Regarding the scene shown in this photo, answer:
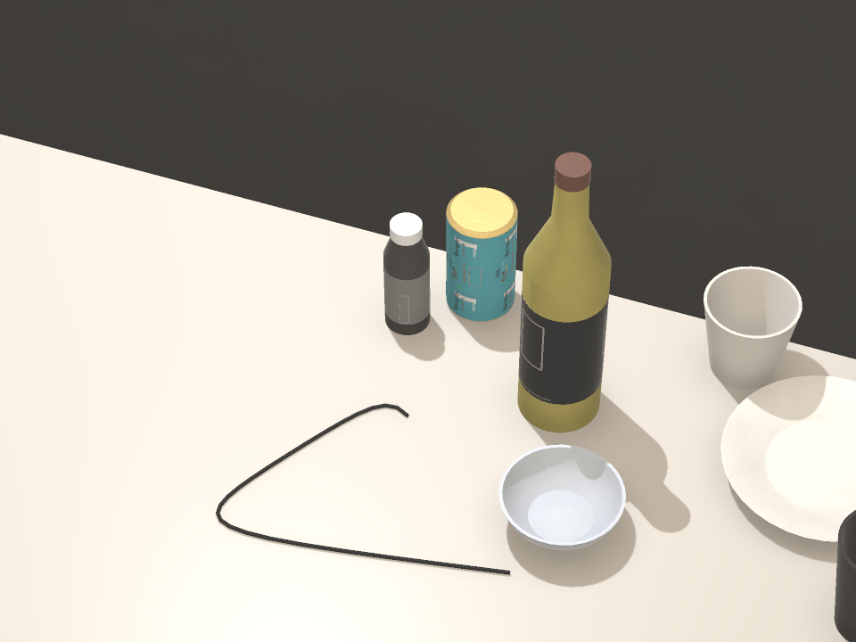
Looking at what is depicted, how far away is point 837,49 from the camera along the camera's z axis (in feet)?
7.402

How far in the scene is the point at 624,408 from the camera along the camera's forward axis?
201.0 centimetres

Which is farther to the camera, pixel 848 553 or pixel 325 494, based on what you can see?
pixel 325 494

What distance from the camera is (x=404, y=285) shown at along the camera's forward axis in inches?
79.59

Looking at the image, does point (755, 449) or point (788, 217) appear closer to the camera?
point (755, 449)

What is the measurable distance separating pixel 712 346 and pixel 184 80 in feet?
2.968

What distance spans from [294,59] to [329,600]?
87.5 cm

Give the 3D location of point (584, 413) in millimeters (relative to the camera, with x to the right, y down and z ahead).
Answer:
(142, 84, 1981)

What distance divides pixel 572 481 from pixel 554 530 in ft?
0.178

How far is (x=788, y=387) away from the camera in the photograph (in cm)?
200.4

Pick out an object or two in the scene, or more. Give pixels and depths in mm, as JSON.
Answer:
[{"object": "can", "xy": [481, 254], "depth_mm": 2010}]

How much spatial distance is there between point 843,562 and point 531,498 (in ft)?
0.983

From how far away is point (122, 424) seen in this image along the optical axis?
6.562 feet

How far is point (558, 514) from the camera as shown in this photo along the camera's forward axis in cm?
192.3

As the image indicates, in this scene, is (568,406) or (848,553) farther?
(568,406)

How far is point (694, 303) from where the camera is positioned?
260.2cm

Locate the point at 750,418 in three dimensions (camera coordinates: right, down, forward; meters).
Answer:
(0.293, 0.089, 1.983)

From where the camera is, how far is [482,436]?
1989 mm
